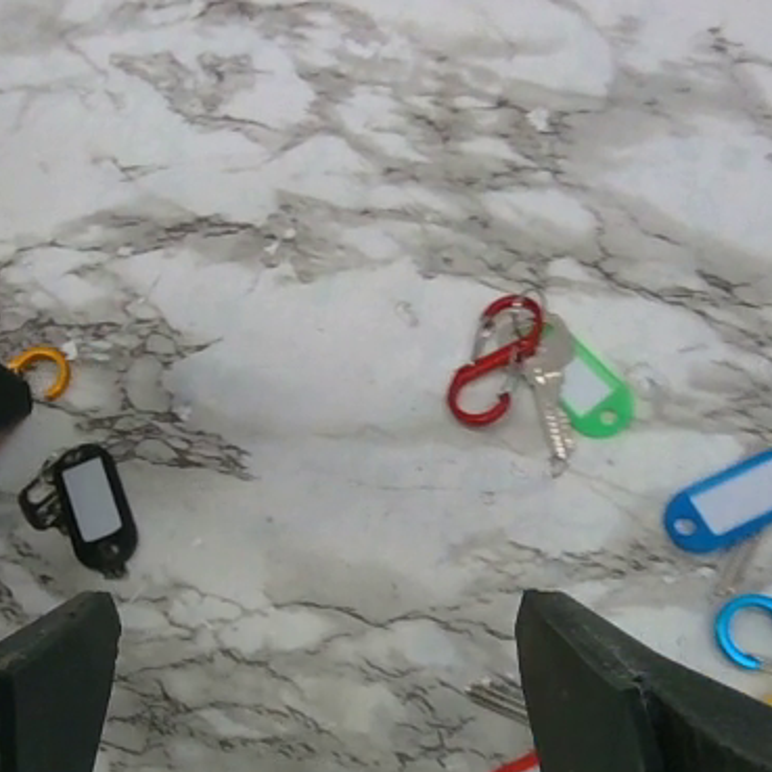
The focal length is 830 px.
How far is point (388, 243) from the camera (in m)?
0.313
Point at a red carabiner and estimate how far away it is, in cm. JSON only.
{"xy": [484, 360], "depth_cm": 28.2}
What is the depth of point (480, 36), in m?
0.347
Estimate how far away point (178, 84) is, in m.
0.356
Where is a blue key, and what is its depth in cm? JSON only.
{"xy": [743, 498], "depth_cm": 25.4}
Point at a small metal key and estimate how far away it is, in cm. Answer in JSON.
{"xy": [545, 394], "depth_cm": 28.0}
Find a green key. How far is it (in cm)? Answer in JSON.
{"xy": [595, 398], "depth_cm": 27.8}
